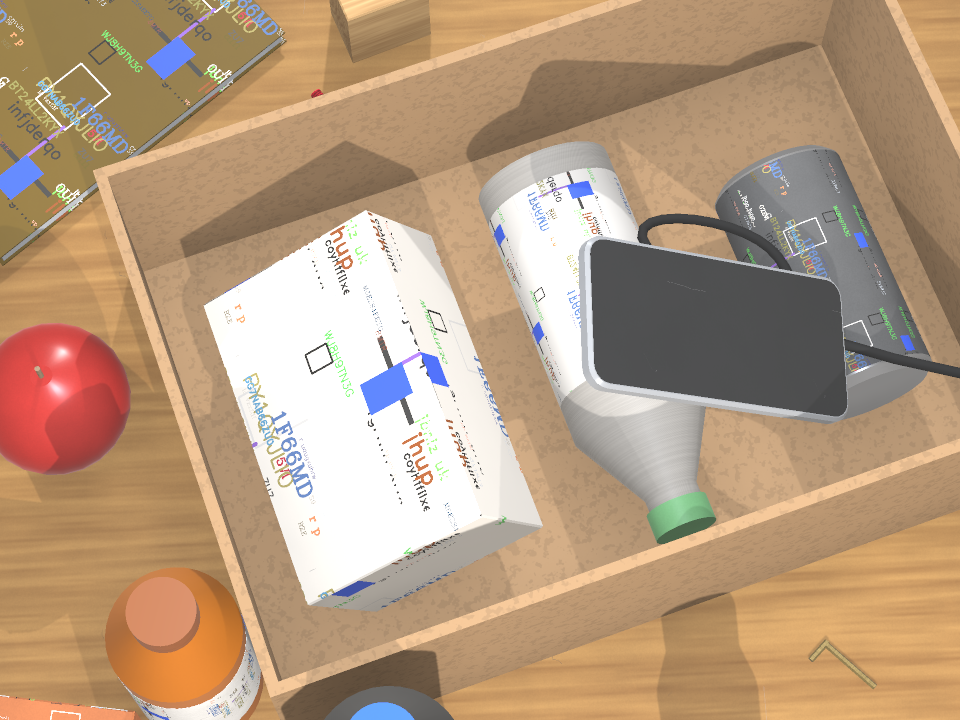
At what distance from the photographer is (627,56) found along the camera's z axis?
1175 mm

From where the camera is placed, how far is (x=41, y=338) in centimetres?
113.1

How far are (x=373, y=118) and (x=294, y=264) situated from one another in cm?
8.1

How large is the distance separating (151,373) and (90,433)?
0.239 ft

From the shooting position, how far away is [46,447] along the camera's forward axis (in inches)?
44.19

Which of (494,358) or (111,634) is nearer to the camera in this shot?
(111,634)

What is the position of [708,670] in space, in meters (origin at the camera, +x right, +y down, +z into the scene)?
(0.109, 0.148, 1.138)

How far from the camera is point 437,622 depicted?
114.4 centimetres

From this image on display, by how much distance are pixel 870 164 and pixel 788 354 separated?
0.175 m

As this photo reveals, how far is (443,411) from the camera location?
1074mm

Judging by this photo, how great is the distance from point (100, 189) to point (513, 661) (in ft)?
0.953

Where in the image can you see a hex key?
(842,660)

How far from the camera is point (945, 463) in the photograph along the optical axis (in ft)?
3.477

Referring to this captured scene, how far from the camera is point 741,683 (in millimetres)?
1136

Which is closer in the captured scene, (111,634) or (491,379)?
(111,634)

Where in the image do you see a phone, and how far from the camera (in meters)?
(711, 331), 1.069 meters

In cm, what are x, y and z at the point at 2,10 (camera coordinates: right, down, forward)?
(-24.9, -18.2, 124.8)

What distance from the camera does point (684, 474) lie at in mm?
1119
